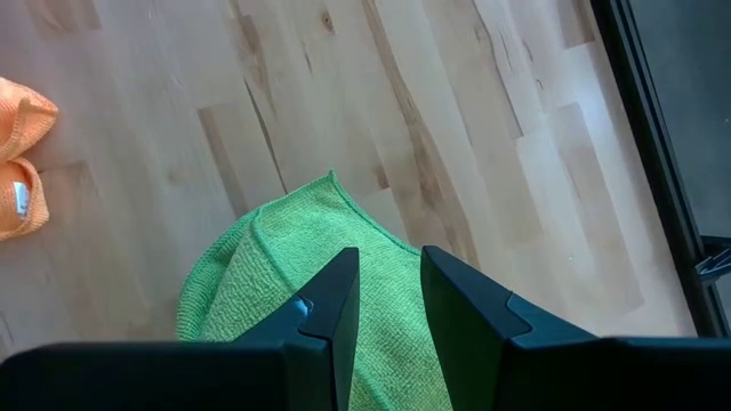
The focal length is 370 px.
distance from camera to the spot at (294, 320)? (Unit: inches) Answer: 2.5 in, roughly.
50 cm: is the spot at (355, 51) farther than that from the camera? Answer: no
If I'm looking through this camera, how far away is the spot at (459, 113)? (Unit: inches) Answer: Estimated at 13.7 in.
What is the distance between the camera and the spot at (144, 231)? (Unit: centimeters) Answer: 28.6 cm.
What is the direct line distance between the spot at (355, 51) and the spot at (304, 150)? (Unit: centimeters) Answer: Best guess: 10.0 cm.
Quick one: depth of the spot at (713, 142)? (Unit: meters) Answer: Close to 1.543 m.
